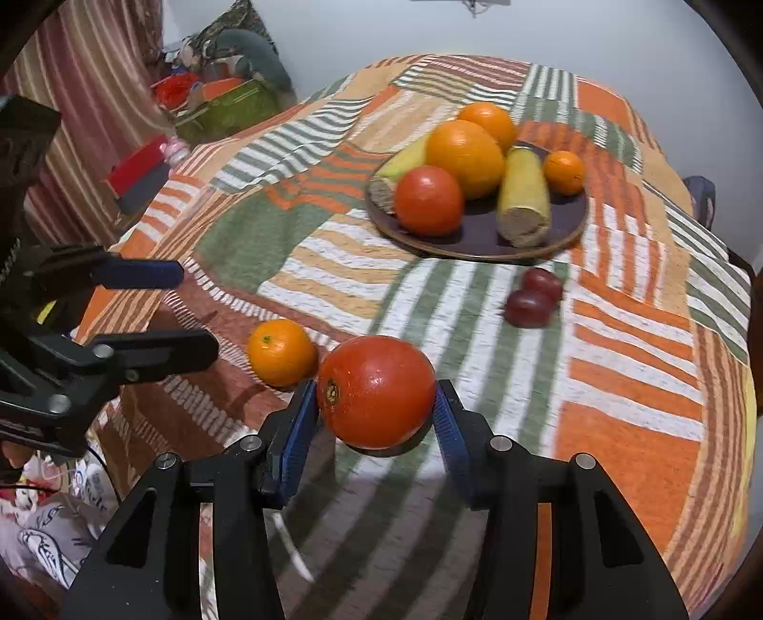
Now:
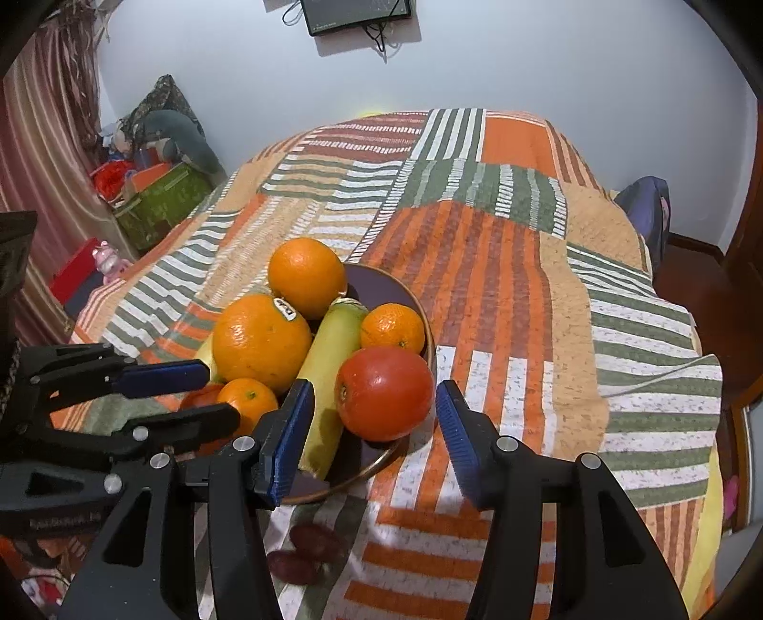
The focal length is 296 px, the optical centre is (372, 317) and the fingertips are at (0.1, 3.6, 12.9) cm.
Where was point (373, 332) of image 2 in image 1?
[560, 163]
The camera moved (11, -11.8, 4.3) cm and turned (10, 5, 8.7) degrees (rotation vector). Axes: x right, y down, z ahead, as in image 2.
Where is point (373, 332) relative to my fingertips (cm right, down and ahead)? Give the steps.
Match in image 1: (560, 163)
Lens distortion: too large to triangulate
Estimated depth ≈ 16.2 cm
Right of the camera = (x - centre x) * depth / focal length = (373 - 372) * 16.2 / 296 = 0.1 cm
Down from the camera = (y - centre y) * depth / focal length = (332 - 317) * 16.2 / 296 = 0.8 cm
Offset = (right, down, depth) - fingertips = (0.1, 0.8, 16.2) - (0.1, 3.6, 12.9) = (0.0, -2.8, 3.3) cm
Between the fingers? no
